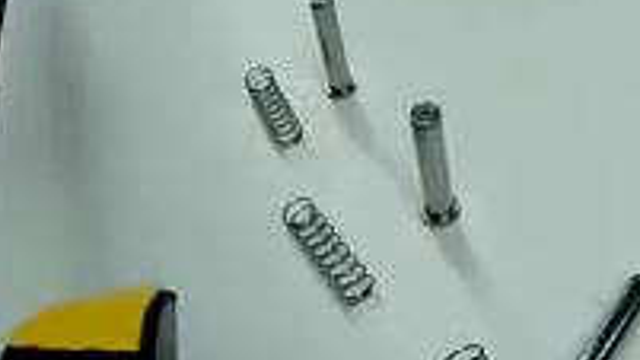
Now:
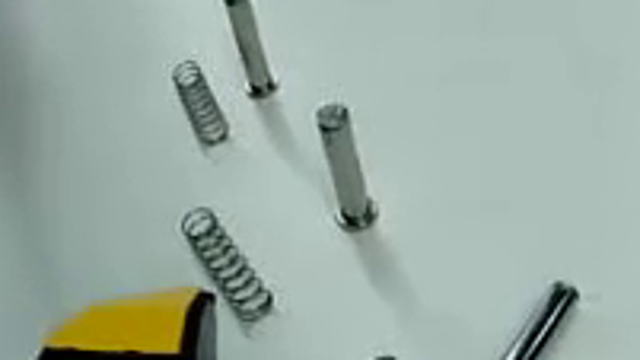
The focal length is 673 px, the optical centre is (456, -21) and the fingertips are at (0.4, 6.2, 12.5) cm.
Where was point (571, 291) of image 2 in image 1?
out of view
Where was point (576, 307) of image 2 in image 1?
out of view
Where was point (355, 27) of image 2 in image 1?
[429, 31]
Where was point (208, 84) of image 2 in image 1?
[281, 88]
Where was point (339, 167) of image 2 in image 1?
[427, 164]
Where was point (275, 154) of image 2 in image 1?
[358, 152]
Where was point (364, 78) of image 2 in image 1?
[441, 79]
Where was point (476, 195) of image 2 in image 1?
[553, 193]
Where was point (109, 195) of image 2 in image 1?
[188, 192]
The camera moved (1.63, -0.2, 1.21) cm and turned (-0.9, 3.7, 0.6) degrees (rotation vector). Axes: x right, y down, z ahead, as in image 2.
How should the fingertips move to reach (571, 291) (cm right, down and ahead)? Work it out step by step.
Match in image 1: out of view, so can't triangulate
Depth ≈ 21.3 cm
Right of the camera ≈ 4.0 cm
Down from the camera ≈ 10.8 cm
Offset = (right, down, depth) - fingertips = (4.0, 10.8, 21.3) - (0.4, 6.2, 12.5) = (3.6, 4.6, 8.8) cm
Between the fingers? no
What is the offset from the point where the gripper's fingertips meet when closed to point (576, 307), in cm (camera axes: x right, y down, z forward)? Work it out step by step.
Match in image 1: out of view, so can't triangulate
Depth ≈ 21.6 cm
Right of the camera ≈ 4.2 cm
Down from the camera ≈ 11.7 cm
Offset = (right, down, depth) - fingertips = (4.2, 11.7, 21.6) - (0.4, 6.2, 12.5) = (3.8, 5.5, 9.1) cm
Between the fingers? no
